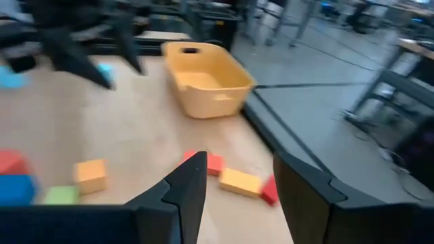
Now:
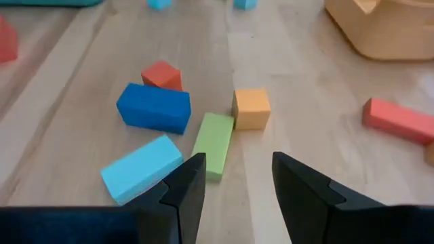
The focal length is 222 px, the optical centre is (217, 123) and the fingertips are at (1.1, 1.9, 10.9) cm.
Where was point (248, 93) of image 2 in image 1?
[89, 164]
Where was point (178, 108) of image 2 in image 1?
[19, 191]
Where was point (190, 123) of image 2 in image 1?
[36, 198]
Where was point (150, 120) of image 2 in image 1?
out of view
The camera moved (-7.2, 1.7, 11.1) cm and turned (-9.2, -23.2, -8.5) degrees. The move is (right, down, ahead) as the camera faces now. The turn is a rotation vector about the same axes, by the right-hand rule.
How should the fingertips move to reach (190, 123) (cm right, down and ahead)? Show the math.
Same point in image 1: (36, 198)
Lens distortion: small
With the camera's turn undone = (36, 198) rotated by (9.2, 23.2, 8.5) degrees = (152, 134)
Shift in x = 152 − 190 = -38 px
Pixels from centre = 152 − 217 = -65 px
Depth = (focal length × move right − pixels from centre × move ahead) / shift = (222 × (-7.2) − (-65) × 11.1) / (-38) = (-1598.4 − (-721.5)) / (-38) = -876.9 / (-38) = 23.1 cm
Right of the camera = (x − centre x) × depth / focal length = (190 − 217) × 23.1 / 222 = -2.8 cm
Down from the camera = (y − centre y) × depth / focal length = (123 − 123) × 23.1 / 222 = 0.0 cm
Offset = (right, down, depth) − fingertips = (-2.8, 0.0, 23.1) − (1.1, 1.9, 10.9) = (-3.9, -1.9, 12.2) cm
Is that point where the fingertips would close? no
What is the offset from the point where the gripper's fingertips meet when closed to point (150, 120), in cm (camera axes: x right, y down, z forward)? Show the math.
Same point in image 1: out of view, so can't triangulate
Depth by eye ≈ 20.6 cm
Right of the camera = (x − centre x) × depth / focal length = (150 − 217) × 20.6 / 222 = -6.2 cm
Down from the camera = (y − centre y) × depth / focal length = (120 − 123) × 20.6 / 222 = -0.3 cm
Offset = (right, down, depth) − fingertips = (-6.2, -0.3, 20.6) − (1.1, 1.9, 10.9) = (-7.3, -2.2, 9.7) cm
Is that point where the fingertips would close? no
